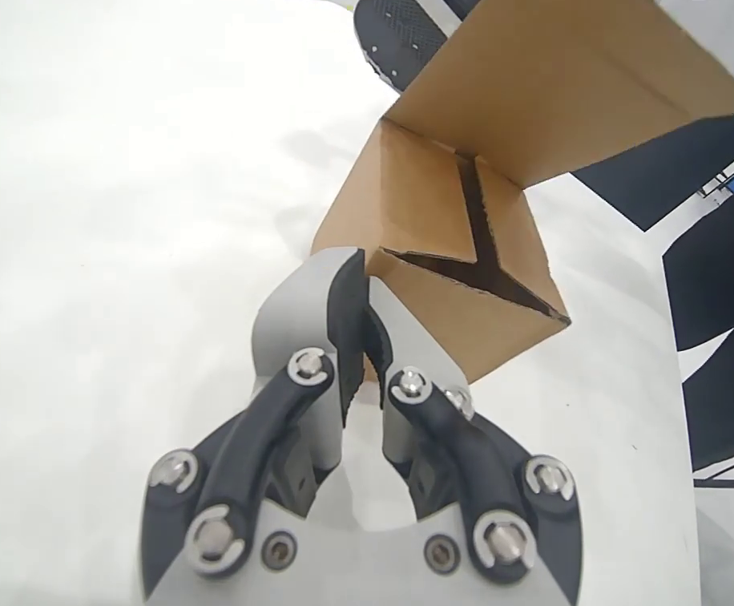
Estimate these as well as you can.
Less than 10 inches between the lens and the surface at [126, 551]? -> Yep
Kindly provide the distance between the surface at [133, 502] and the surface at [126, 551]. -> 0.6 inches
How much distance separates the camera from the surface at [213, 493]? -> 2.6 inches
What is the depth separation between the surface at [133, 502] and the surface at [221, 88], the farther of the two? -> 6.3 inches
Distance between the surface at [544, 443] and the surface at [163, 222] please -> 9.5 inches
Which sits further from the lens, the surface at [163, 143] or the surface at [163, 222]? -> The surface at [163, 143]
